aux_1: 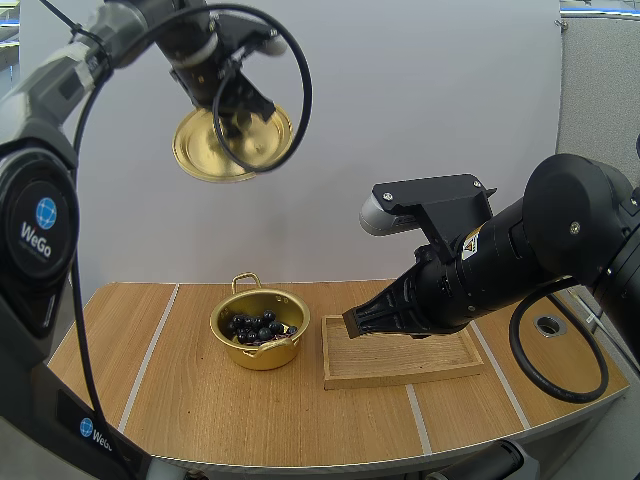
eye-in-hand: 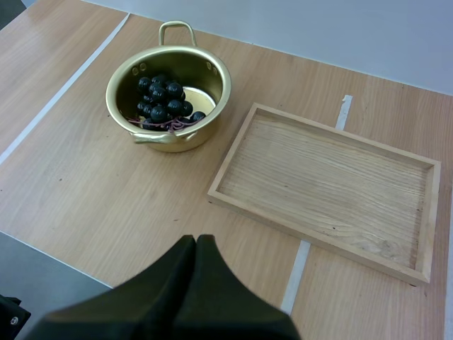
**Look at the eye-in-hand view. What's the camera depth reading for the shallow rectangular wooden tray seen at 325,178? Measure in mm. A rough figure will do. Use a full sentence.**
The shallow rectangular wooden tray seen at 325,178 lies at roughly 363 millimetres from the camera.

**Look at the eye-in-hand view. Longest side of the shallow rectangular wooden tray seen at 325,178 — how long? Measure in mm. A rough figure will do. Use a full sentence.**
The true length of the shallow rectangular wooden tray seen at 325,178, not its pixel size, is 263 millimetres.

